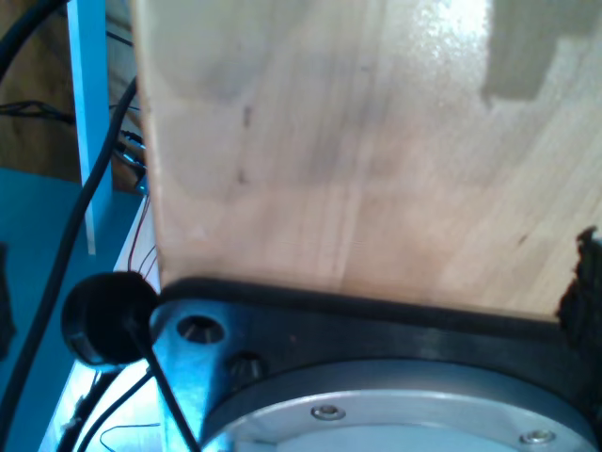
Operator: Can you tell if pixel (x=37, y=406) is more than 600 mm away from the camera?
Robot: Yes
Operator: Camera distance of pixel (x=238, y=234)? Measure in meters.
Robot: About 0.124 m.
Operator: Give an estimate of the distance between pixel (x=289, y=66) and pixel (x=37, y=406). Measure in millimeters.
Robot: Close to 935 mm.
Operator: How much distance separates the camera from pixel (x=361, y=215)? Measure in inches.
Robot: 4.7 in from the camera.
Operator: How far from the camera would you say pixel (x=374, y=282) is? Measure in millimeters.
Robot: Depth: 133 mm.
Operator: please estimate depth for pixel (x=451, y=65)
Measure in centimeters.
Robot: About 9.5 cm.
